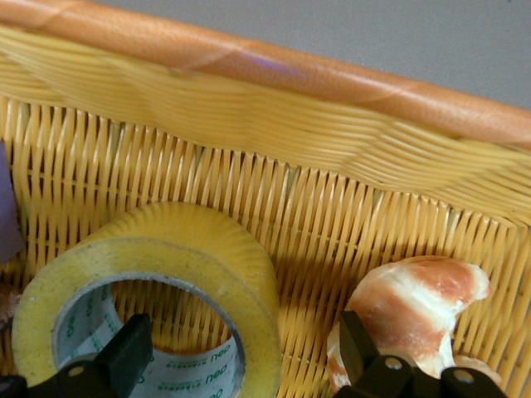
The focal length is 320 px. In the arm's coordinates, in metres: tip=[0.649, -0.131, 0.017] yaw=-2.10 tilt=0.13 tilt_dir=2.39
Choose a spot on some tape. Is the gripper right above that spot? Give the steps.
Tape: at (191, 248)
Where the gripper would land: (246, 317)
Error right in the image ≈ -0.016 m
Error up in the image ≈ 0.052 m
Image right, in the arm's axes = (cos(yaw), sin(yaw)) = (cos(-2.10), sin(-2.10)) = (-0.505, -0.863)
Image up, in the arm's axes = (-sin(yaw), cos(yaw)) = (0.863, -0.505)
Move = error right * image right + error up * image up = -0.016 * (-0.505, -0.863) + 0.052 * (0.863, -0.505) = (0.053, -0.012) m
New position = tip + move = (0.649, -0.131) + (0.053, -0.012) = (0.702, -0.143) m
Length of the move = sqrt(0.053^2 + (-0.012)^2) = 0.054 m
Lined up (within 0.02 m)? 0.054 >= 0.02, so no
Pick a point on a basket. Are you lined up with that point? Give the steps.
Basket: at (354, 169)
Where the gripper would land: (246, 317)
Error right in the image ≈ 0.051 m
Error up in the image ≈ 0.076 m
Image right, in the arm's axes = (cos(yaw), sin(yaw)) = (cos(-2.10), sin(-2.10)) = (-0.505, -0.863)
Image up, in the arm's axes = (-sin(yaw), cos(yaw)) = (0.863, -0.505)
Move = error right * image right + error up * image up = 0.051 * (-0.505, -0.863) + 0.076 * (0.863, -0.505) = (0.040, -0.082) m
New position = tip + move = (0.649, -0.131) + (0.040, -0.082) = (0.689, -0.213) m
Length of the move = sqrt(0.040^2 + (-0.082)^2) = 0.091 m
Lined up (within 0.02 m)? 0.091 >= 0.02, so no
